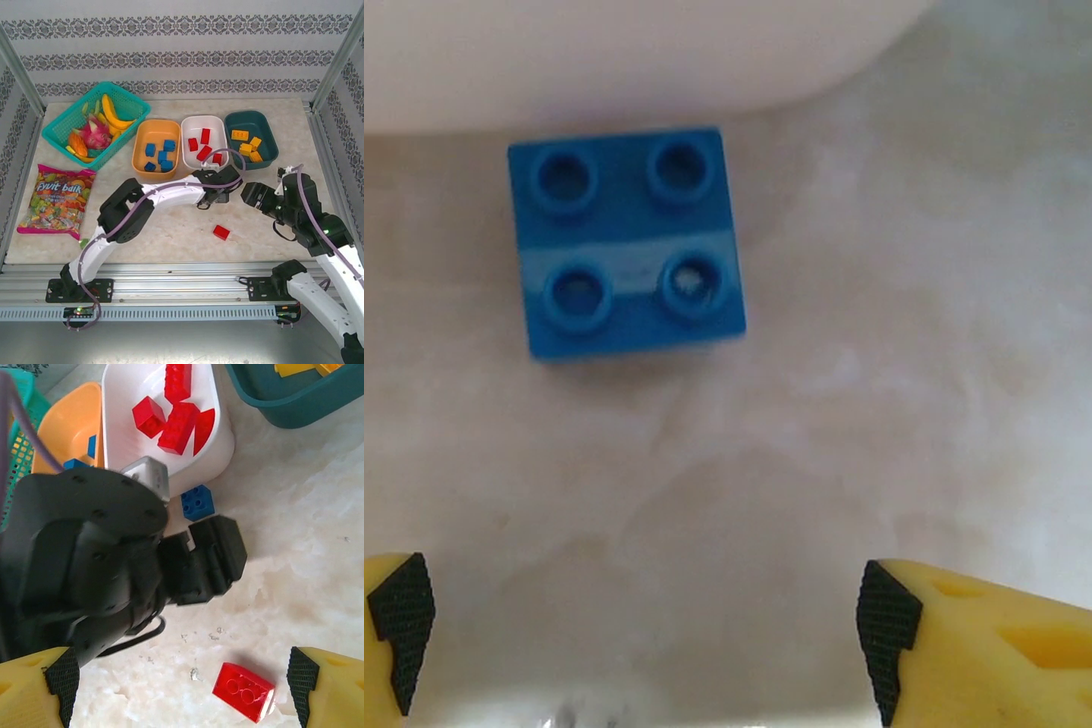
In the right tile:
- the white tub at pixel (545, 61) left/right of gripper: left
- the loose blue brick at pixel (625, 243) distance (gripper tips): 2.1 inches
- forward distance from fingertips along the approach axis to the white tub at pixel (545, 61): 1.7 inches
